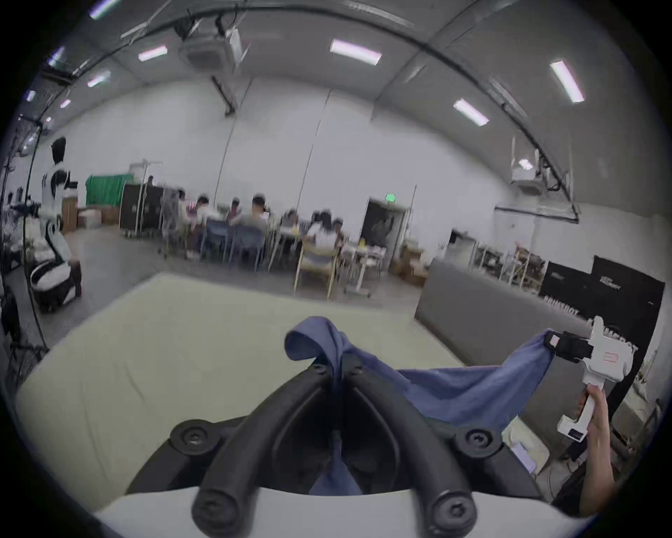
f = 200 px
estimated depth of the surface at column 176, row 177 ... 15.2 feet.
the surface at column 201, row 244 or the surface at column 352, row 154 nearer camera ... The surface at column 201, row 244.
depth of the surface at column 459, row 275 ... 3.8 feet.
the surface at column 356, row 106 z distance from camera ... 16.8 feet.
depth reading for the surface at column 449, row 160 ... 20.3 feet.
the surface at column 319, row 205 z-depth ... 19.2 feet.
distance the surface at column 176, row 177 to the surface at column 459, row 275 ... 24.4 feet.
